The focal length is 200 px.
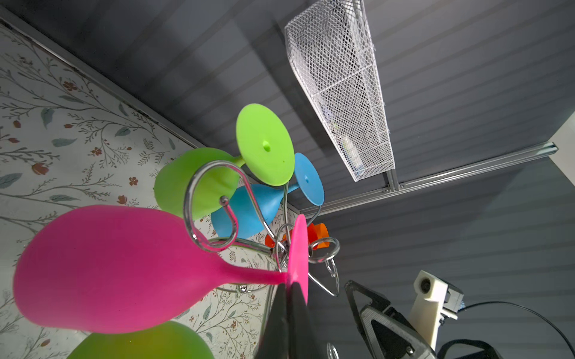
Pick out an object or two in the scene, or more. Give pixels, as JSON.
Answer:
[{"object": "pink wine glass", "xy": [108, 267]}]

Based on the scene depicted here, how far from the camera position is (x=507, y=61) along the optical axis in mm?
426

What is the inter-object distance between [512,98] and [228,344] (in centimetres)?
89.8

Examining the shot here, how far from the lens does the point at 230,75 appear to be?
43.1 centimetres

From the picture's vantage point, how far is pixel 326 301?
2.837 feet

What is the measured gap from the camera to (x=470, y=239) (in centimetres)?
70.0

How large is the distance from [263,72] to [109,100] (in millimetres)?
305

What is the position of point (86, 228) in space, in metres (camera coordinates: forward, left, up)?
(0.127, 0.127, -0.029)

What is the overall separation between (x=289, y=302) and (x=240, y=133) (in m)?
0.124

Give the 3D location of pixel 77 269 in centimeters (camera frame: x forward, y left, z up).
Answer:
(11.6, 12.2, -4.9)

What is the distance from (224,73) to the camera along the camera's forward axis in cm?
42.7

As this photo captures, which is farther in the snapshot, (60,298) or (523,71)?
(523,71)

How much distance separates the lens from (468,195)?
0.751 m

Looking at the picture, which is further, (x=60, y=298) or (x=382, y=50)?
(x=382, y=50)

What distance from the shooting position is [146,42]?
1.210 ft

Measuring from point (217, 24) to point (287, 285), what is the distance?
16.32 inches

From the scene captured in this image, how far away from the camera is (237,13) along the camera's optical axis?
0.341 meters

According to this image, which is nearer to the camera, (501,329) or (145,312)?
(145,312)
